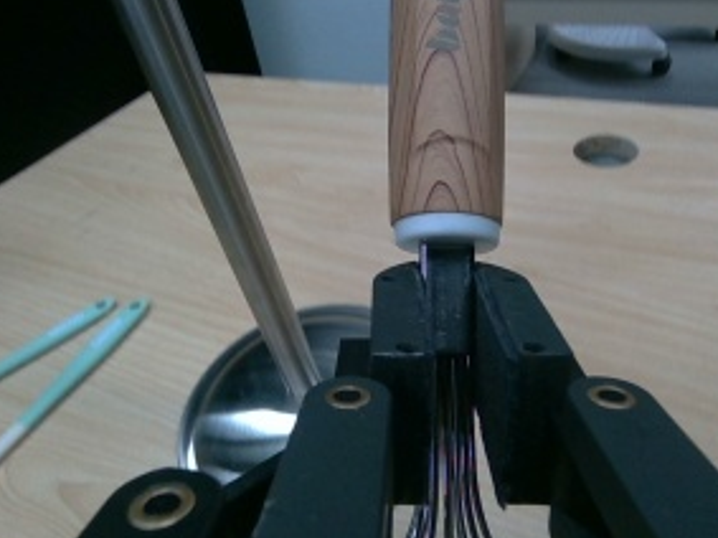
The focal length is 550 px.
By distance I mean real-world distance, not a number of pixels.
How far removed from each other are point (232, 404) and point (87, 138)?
1.525 ft

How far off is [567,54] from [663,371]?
191.1 centimetres

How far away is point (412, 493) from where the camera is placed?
81 millimetres

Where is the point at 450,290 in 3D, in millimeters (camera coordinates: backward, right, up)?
(-103, 17, -4)

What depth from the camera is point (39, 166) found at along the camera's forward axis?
1.984 feet

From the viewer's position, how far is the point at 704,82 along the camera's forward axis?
158.3 cm

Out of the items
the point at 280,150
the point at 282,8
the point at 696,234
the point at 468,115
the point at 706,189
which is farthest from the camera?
the point at 282,8

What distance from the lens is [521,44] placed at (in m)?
1.787

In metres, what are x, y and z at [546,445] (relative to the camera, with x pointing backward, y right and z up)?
(-0.076, 0.027, -0.025)

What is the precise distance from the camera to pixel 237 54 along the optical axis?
158.2cm

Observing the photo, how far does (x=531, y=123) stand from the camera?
1.577ft

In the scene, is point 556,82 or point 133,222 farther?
point 556,82

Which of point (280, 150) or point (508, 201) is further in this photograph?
point (280, 150)

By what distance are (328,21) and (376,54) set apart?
0.563 feet

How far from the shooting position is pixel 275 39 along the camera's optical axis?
5.841 feet

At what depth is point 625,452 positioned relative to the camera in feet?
0.190

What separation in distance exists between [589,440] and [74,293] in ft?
1.404
